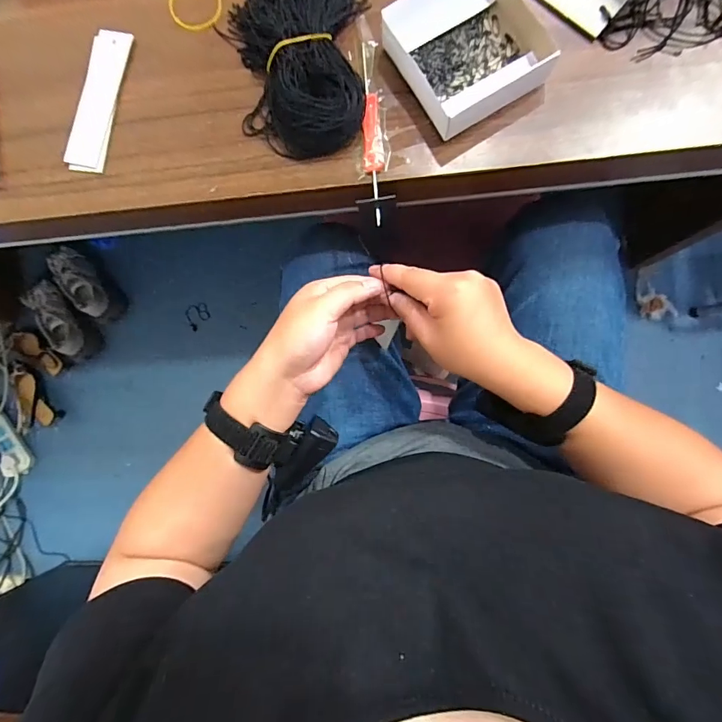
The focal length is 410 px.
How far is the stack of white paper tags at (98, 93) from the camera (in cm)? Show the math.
Edges: (114, 31), (81, 172)
Real size across the line of sight ≈ 12.9 cm
Apparent size = sqrt((114 - 81)^2 + (172 - 31)^2) = 145 px
Distance from the camera = focal length * real size / apparent size = 410 * 12.9 / 145 = 36.5 cm
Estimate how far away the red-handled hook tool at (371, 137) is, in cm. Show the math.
Edges: (368, 40), (376, 226)
Real size across the line of sight ≈ 15.4 cm
Apparent size = sqrt((376 - 368)^2 + (226 - 40)^2) = 186 px
Distance from the camera = focal length * real size / apparent size = 410 * 15.4 / 186 = 33.9 cm
